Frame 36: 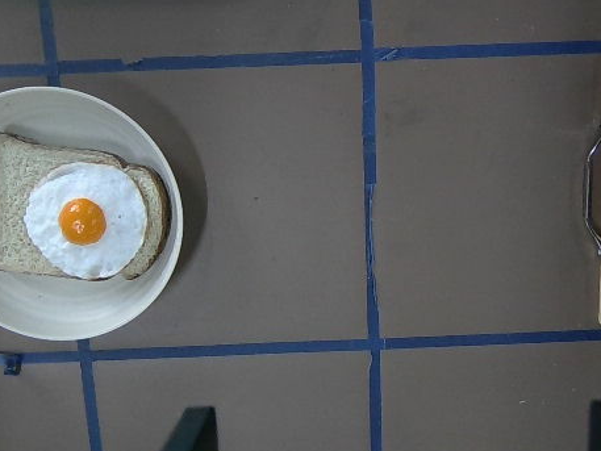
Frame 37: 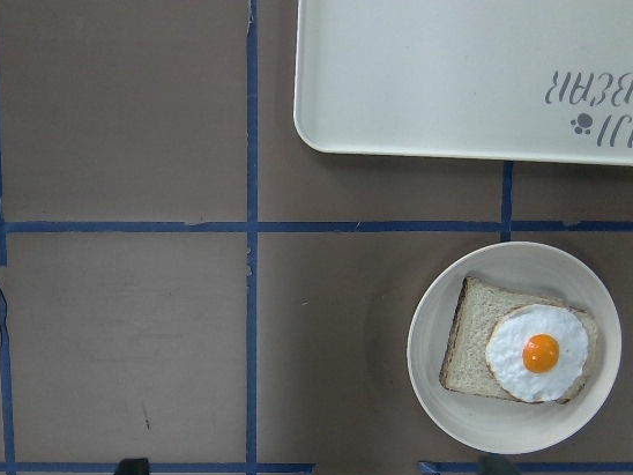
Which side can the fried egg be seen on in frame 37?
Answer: right
